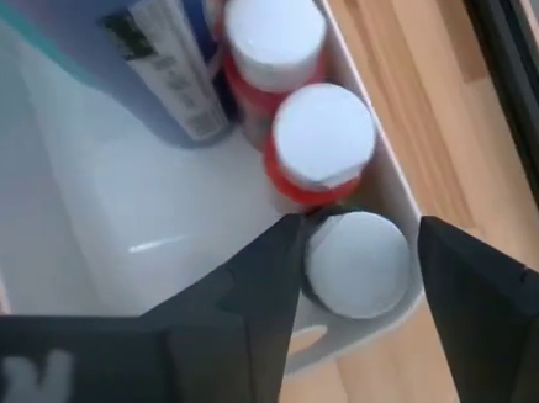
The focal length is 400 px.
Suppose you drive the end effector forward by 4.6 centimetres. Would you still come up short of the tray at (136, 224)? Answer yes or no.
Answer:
Yes
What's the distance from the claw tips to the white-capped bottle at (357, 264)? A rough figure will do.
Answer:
~1 centimetre
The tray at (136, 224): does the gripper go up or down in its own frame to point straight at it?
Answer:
Down
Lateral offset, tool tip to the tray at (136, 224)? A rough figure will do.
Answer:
10 centimetres to the left
